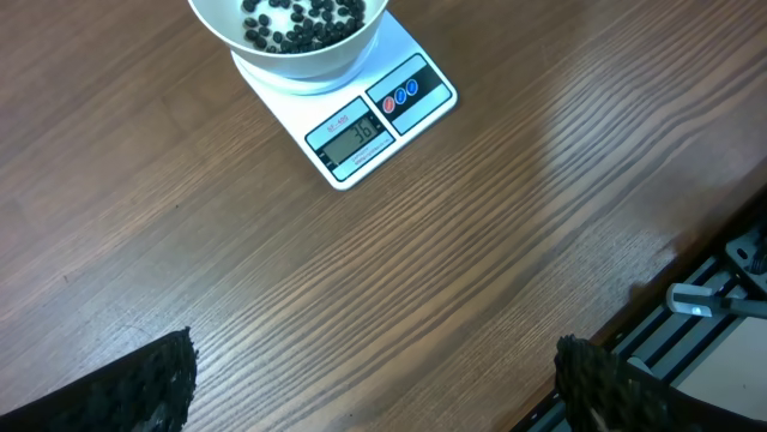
TCP correction for the white bowl at 296,66 (cm): 6.8 left, 4.5 up
the white bowl at 296,66 offset from the jaw tips along pointing direction (cm): 24.9
the scale at 352,114 forward separation from the fingertips along the approach axis (cm): 29.7
the scale at 352,114 lateral side vs the fingertips: left
